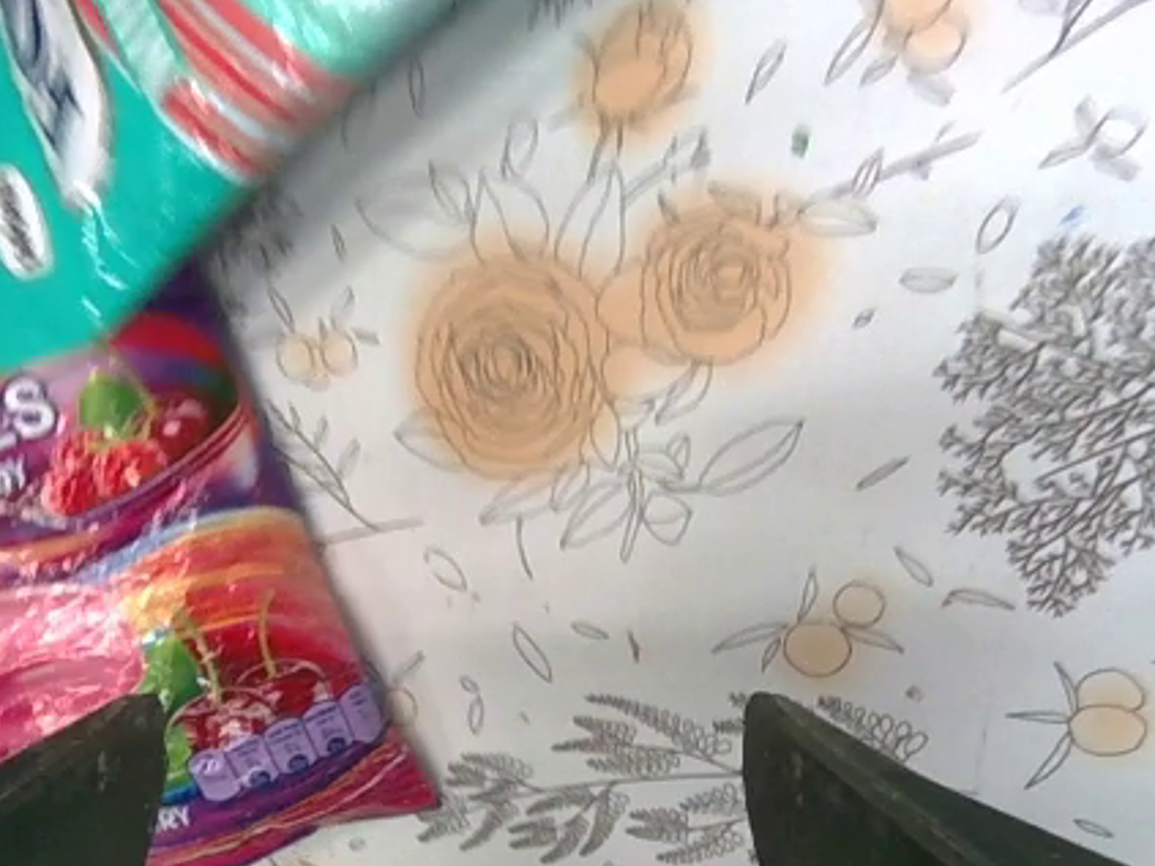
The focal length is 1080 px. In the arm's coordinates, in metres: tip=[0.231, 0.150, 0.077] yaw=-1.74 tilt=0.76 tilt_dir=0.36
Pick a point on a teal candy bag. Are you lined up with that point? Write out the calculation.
Teal candy bag: pixel (135, 66)
Spot straight below the gripper: (607, 612)
Error right in the picture ≈ -0.078 m
Error up in the picture ≈ 0.098 m
Picture right, in the arm's axes = (cos(yaw), sin(yaw)) = (cos(-1.74), sin(-1.74)) = (-0.168, -0.986)
Picture up, in the arm's axes = (-sin(yaw), cos(yaw)) = (0.986, -0.168)
Move = error right × picture right + error up × picture up = -0.078 × (-0.168, -0.986) + 0.098 × (0.986, -0.168) = (0.110, 0.060) m
Target = tip + move = (0.231, 0.150) + (0.110, 0.060) = (0.341, 0.210) m
Distance to move = √(0.110² + 0.060²) = 0.125 m
Lined up (within 0.02 m)? 0.125 ≥ 0.02, so no
